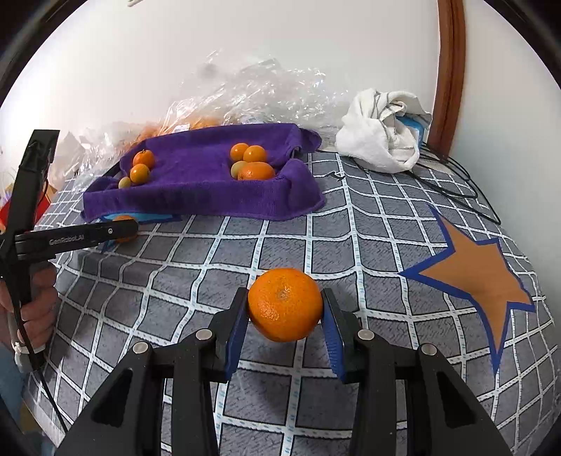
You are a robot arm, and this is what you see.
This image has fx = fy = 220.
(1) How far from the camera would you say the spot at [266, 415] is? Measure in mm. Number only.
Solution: 94
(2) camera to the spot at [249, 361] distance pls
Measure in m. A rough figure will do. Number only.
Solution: 0.12
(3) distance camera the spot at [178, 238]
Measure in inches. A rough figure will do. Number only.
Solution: 8
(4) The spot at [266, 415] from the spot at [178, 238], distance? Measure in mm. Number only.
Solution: 180
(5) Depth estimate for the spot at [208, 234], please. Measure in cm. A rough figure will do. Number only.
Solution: 21
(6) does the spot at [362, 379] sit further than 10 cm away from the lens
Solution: no
